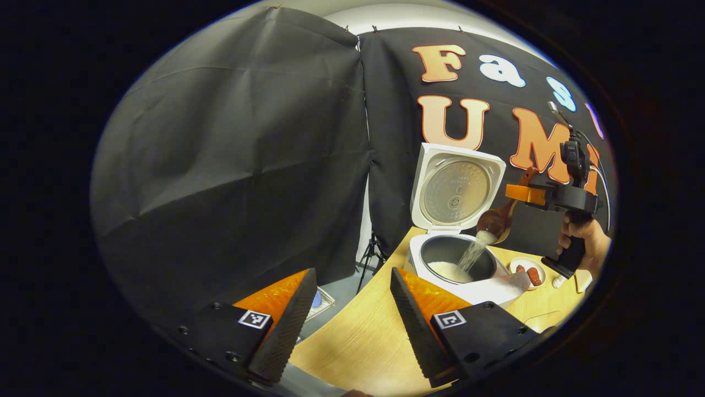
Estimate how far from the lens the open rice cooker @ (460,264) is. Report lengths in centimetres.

42.6

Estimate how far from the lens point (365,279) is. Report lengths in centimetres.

127.6

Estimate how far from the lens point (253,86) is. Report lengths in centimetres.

33.1

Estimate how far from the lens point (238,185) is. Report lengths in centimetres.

40.1

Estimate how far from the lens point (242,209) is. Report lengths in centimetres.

42.8

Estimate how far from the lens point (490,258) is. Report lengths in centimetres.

31.6

